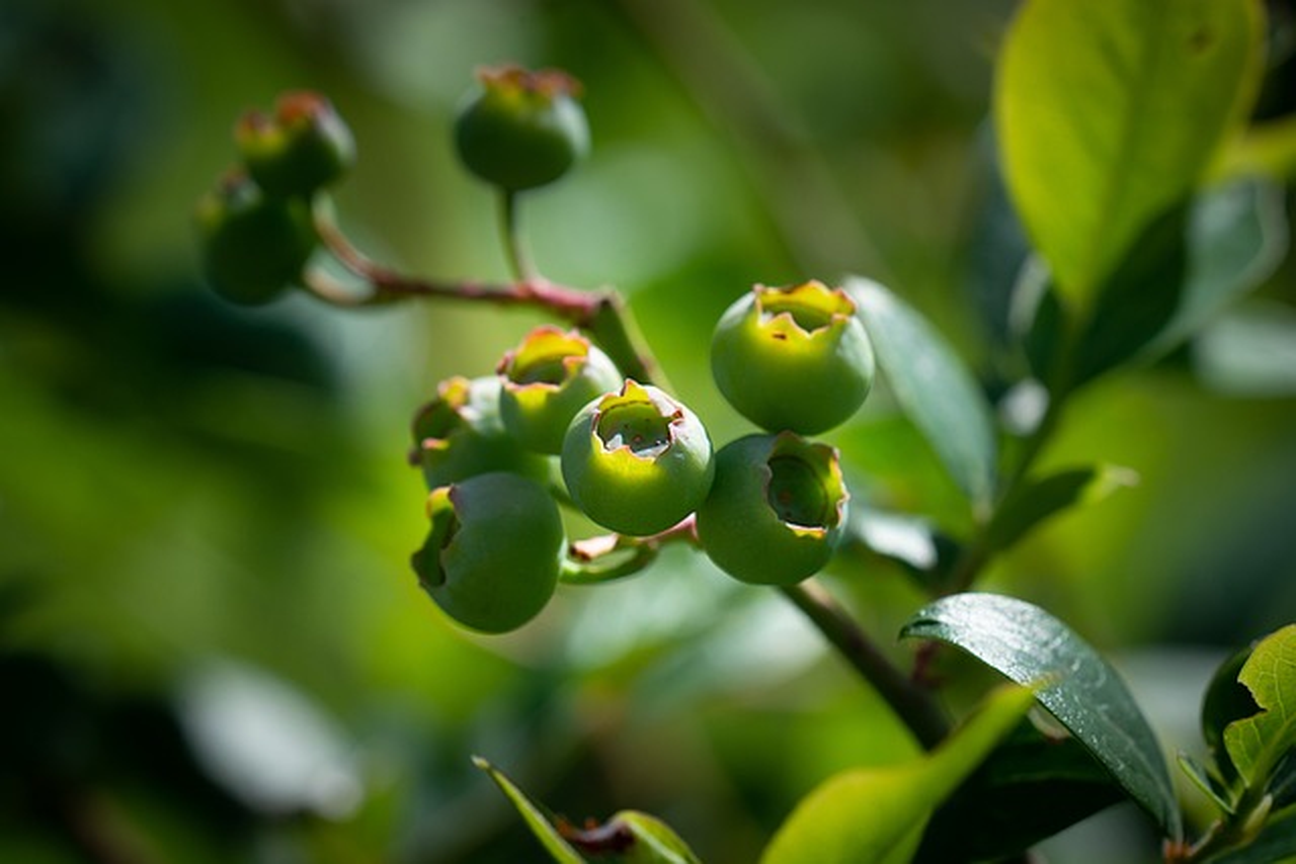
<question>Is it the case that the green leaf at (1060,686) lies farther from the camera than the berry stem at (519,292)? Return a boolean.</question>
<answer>false</answer>
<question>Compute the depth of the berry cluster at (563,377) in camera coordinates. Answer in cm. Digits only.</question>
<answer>15.5</answer>
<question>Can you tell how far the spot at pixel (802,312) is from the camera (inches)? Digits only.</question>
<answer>6.1</answer>
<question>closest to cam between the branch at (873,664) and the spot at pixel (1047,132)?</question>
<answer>branch at (873,664)</answer>
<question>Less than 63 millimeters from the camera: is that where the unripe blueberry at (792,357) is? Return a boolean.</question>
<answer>false</answer>
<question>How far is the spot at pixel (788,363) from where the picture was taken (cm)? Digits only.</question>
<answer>15.1</answer>
